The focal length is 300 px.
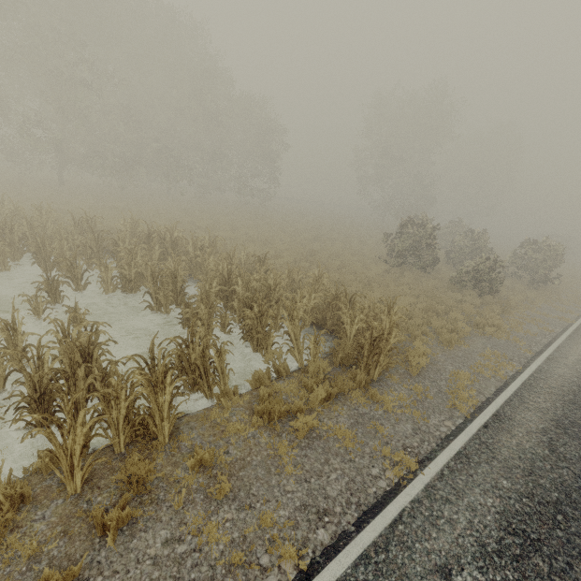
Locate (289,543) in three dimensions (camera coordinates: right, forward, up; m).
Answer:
(-0.01, 4.04, -3.41)

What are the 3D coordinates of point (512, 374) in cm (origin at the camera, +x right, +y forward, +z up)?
(699, 935, -265)

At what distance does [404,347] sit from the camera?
32.6 feet

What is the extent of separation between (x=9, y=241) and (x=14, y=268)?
1.53 metres

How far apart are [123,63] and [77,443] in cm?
3208

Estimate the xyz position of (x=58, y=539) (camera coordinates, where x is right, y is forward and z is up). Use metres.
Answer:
(-2.81, 3.65, -3.01)

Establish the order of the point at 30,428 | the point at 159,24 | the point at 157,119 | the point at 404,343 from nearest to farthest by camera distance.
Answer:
the point at 30,428, the point at 404,343, the point at 159,24, the point at 157,119

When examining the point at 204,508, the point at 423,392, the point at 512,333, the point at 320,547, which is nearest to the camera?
the point at 320,547

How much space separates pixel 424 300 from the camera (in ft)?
46.1

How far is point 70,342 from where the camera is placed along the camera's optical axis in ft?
19.2

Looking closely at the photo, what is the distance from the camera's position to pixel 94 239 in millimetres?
11754

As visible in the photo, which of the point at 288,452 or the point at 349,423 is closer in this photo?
the point at 288,452

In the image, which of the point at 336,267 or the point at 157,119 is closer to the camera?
the point at 336,267

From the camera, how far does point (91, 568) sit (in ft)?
11.6

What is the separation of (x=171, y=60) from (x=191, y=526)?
1370 inches

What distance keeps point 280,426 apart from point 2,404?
5.62m

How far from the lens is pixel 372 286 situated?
563 inches

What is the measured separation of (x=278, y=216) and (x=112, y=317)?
25.6 meters

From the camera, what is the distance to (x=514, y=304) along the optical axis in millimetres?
16019

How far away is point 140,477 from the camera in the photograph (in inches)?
181

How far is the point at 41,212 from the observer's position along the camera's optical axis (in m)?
13.5

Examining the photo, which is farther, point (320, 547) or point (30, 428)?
point (30, 428)
